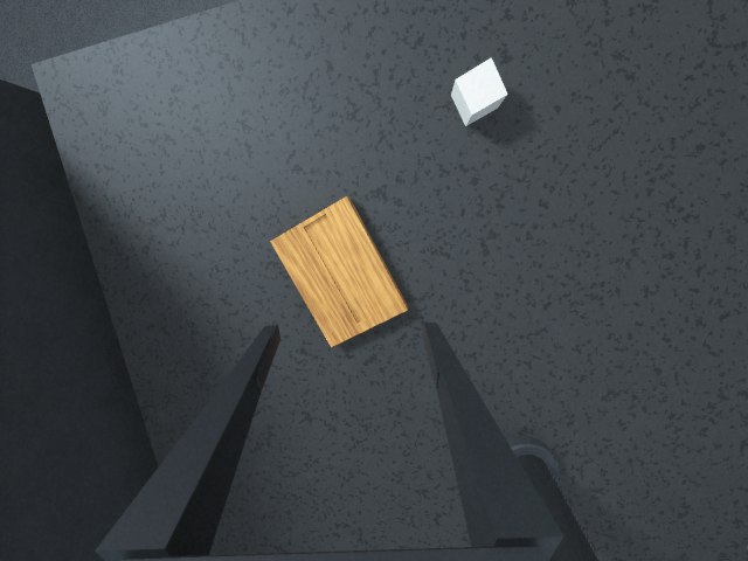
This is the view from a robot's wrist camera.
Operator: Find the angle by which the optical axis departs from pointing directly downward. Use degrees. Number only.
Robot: 13
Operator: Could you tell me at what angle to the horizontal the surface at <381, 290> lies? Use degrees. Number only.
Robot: 0
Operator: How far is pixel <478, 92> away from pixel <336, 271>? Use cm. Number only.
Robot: 29
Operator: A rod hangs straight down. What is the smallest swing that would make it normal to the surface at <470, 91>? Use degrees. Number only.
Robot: 1
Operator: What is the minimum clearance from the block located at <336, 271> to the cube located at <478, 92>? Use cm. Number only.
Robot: 18
